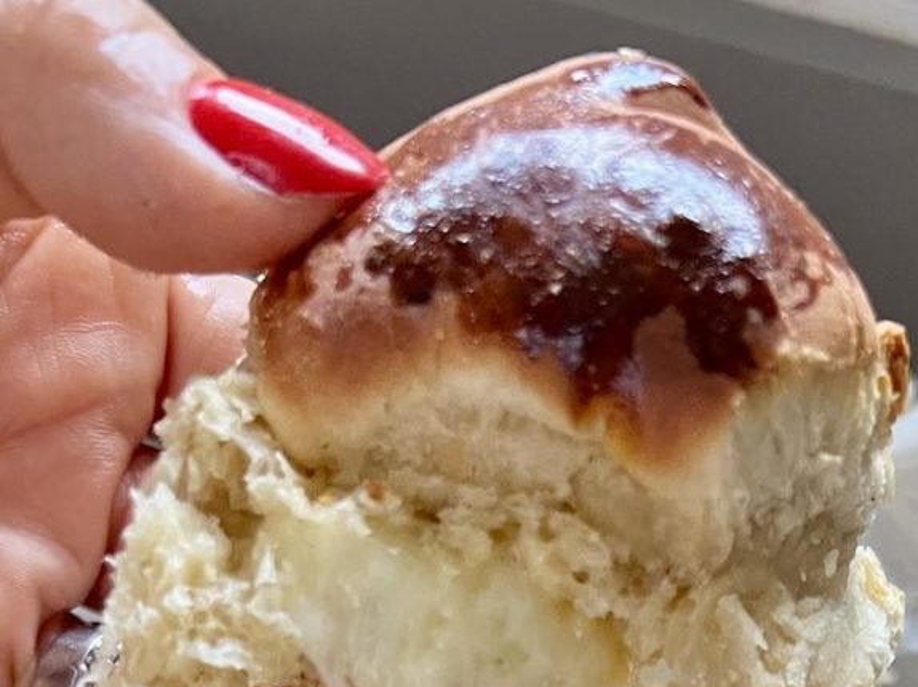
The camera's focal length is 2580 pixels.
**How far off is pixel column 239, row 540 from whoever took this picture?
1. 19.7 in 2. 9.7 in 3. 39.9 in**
2.

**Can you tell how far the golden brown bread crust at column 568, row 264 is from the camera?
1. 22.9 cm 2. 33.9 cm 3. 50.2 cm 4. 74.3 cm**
1.

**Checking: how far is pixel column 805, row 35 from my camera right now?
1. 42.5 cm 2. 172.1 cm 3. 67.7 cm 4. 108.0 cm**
1.

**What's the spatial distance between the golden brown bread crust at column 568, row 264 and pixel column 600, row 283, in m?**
0.003 m

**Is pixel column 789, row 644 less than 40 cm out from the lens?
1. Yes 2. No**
1.

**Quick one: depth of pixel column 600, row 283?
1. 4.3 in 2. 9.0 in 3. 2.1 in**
2.

